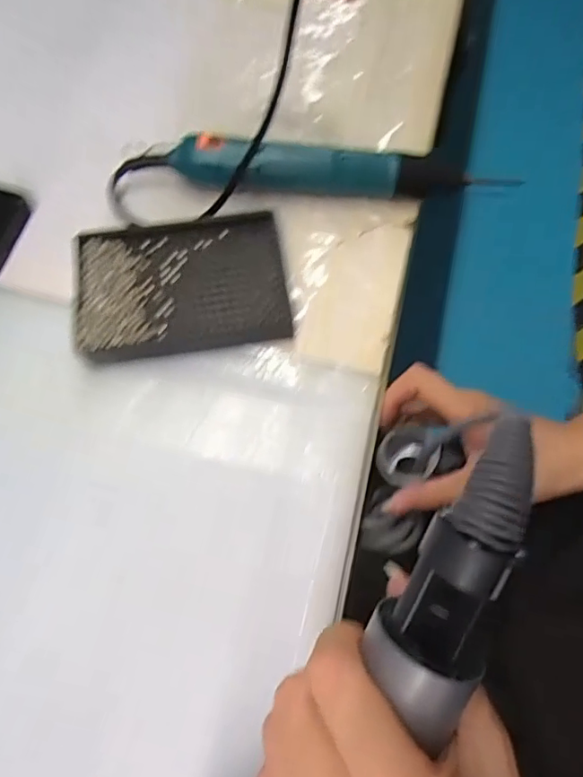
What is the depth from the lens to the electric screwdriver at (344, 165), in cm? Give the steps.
Opposite edges: (172, 149), (520, 185)
Physical size parallel to the image plane ≈ 24.7 cm
Size in pixels = √((520 - 172)² + (185 - 149)²) = 350 px
Focal length ≈ 550 px
Depth = focal length · physical size / size in pixels = 550 · 24.7 / 350 = 38.8 cm
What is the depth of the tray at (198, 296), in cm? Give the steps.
Opposite edges: (73, 302), (286, 274)
Physical size parallel to the image plane ≈ 14.3 cm
Size in pixels = √((286 - 73)² + (302 - 274)²) = 215 px
Depth = focal length · physical size / size in pixels = 550 · 14.3 / 215 = 36.6 cm
